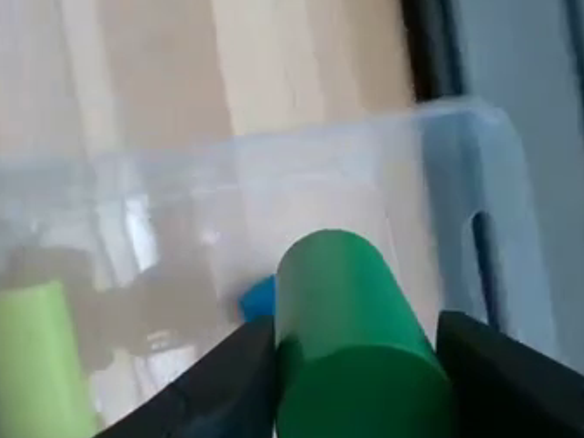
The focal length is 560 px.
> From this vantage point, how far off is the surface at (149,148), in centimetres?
Around 23.4 cm.
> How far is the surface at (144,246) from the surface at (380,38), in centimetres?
I get 15.6 cm.
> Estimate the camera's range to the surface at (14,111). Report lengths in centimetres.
The camera is 21.5 cm from the surface at (14,111).
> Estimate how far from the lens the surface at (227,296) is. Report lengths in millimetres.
Looks like 242 mm.
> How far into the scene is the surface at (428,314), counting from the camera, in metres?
Approximately 0.283 m.
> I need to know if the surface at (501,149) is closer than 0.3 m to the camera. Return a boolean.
True
